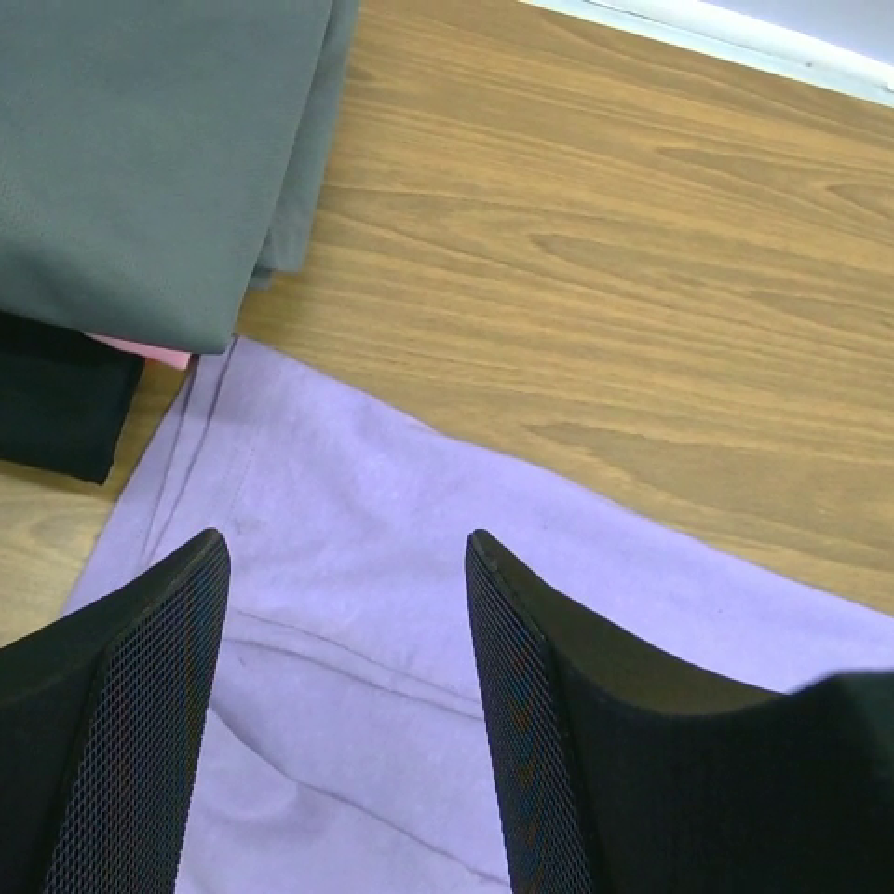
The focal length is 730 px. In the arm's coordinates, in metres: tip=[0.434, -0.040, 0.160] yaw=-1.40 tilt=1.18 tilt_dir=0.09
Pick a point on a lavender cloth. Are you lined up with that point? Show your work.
Lavender cloth: at (345, 773)
Where the gripper would land, going straight down: (292, 610)
Error right in the picture: about 0.020 m
Error up in the picture: about -0.058 m
Picture right, in the arm's axes = (cos(yaw), sin(yaw)) = (cos(-1.40), sin(-1.40)) = (0.170, -0.985)
Picture up, in the arm's axes = (-sin(yaw), cos(yaw)) = (0.985, 0.170)
Move = error right * picture right + error up * picture up = 0.020 * (0.170, -0.985) + (-0.058) * (0.985, 0.170) = (-0.054, -0.030) m
Target = tip + move = (0.434, -0.040) + (-0.054, -0.030) = (0.380, -0.070) m
Length of the move = sqrt((-0.054)^2 + (-0.030)^2) = 0.062 m
Lined up (within 0.02 m)? 0.062 >= 0.02, so no
